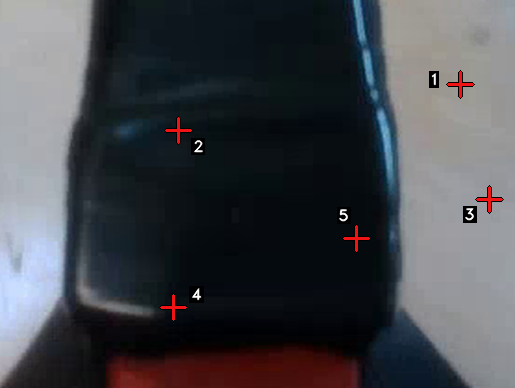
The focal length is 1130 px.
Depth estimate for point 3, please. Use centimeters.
Roughly 29.0 centimeters.
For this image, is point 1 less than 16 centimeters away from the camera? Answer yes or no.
No.
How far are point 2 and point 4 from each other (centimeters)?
Roughly 1.4 centimeters.
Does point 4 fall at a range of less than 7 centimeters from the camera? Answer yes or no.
No.
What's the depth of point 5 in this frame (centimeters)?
Roughly 9.0 centimeters.
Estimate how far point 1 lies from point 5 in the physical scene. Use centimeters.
Roughly 20.8 centimeters.
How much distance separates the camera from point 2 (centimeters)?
Roughly 9.0 centimeters.
